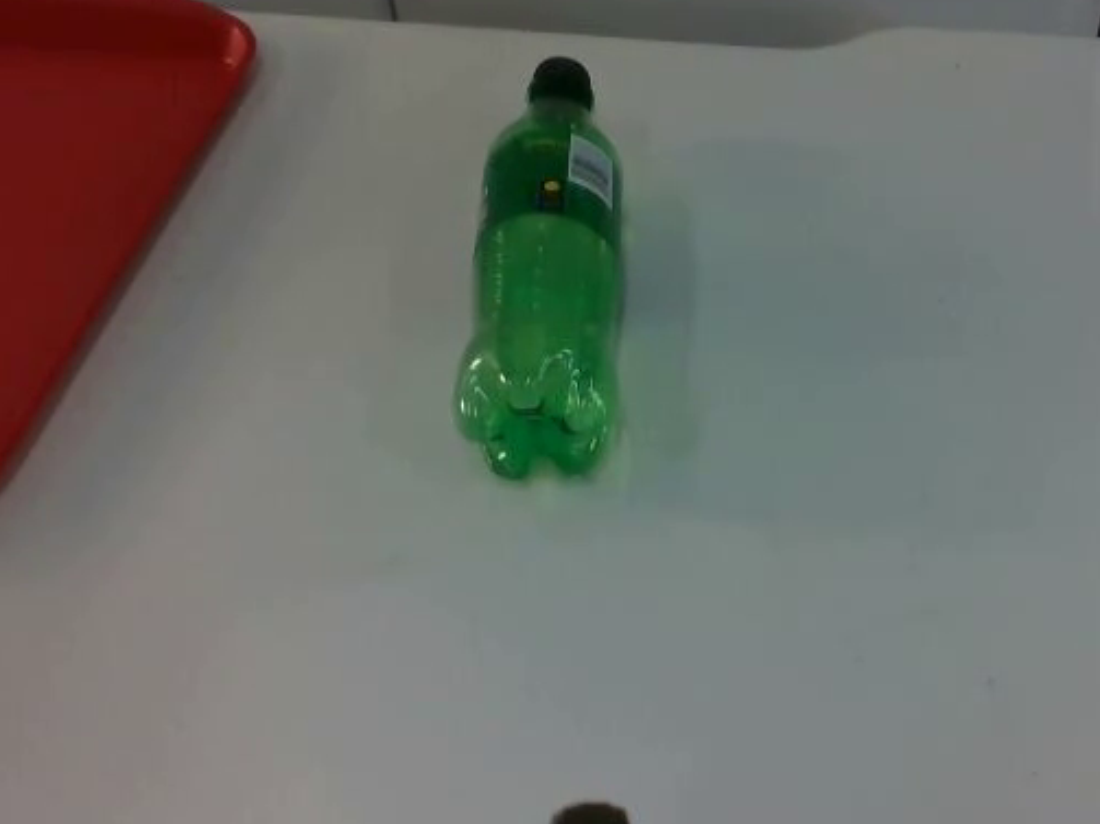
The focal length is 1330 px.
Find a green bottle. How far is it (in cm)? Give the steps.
Position in the image: (534, 387)
Endpoints: (475, 265), (621, 273)
Apparent span = √((621 − 475)² + (273 − 265)²) = 146 px
Real span ≈ 5.9 cm
Distance = focal length × real span ÷ apparent span = 1330 × 5.9 ÷ 146 = 53.7 cm
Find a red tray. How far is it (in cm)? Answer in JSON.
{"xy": [116, 75], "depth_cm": 71.3}
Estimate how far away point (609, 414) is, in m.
0.510
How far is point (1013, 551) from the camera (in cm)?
49.1
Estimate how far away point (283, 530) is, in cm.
50.8
